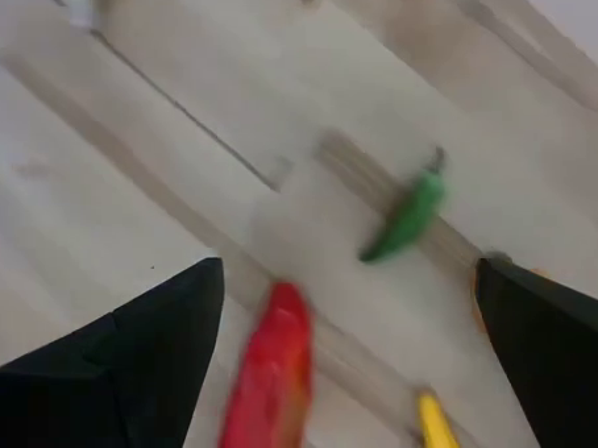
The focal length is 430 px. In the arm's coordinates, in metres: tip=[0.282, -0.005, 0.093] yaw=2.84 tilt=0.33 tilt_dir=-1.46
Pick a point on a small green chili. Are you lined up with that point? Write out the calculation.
Small green chili: at (408, 214)
Spot straight below the gripper: (371, 235)
Gap right in the image ~ 0.017 m
Gap up in the image ~ 0.012 m
Image right, in the arm's axes = (cos(yaw), sin(yaw)) = (cos(2.84), sin(2.84)) = (-0.955, 0.297)
Image up, in the arm's axes = (-sin(yaw), cos(yaw)) = (-0.297, -0.955)
Move = gap right * image right + gap up * image up = 0.017 * (-0.955, 0.297) + 0.012 * (-0.297, -0.955) = (-0.020, -0.006) m
New position = tip + move = (0.282, -0.005) + (-0.020, -0.006) = (0.262, -0.011) m
Length of the move = sqrt((-0.020)**2 + (-0.006)**2) = 0.021 m
Lined up (within 0.02 m)? 0.021 >= 0.02, so no
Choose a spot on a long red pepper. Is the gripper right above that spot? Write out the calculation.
Long red pepper: at (270, 377)
Spot straight below the gripper: (371, 235)
Gap right in the image ~ -0.043 m
Gap up in the image ~ -0.060 m
Image right, in the arm's axes = (cos(yaw), sin(yaw)) = (cos(2.84), sin(2.84)) = (-0.955, 0.297)
Image up, in the arm's axes = (-sin(yaw), cos(yaw)) = (-0.297, -0.955)
Move = gap right * image right + gap up * image up = -0.043 * (-0.955, 0.297) + (-0.060) * (-0.297, -0.955) = (0.059, 0.045) m
New position = tip + move = (0.282, -0.005) + (0.059, 0.045) = (0.341, 0.040) m
Length of the move = sqrt(0.059**2 + 0.045**2) = 0.074 m
Lined up (within 0.02 m)? 0.074 >= 0.02, so no
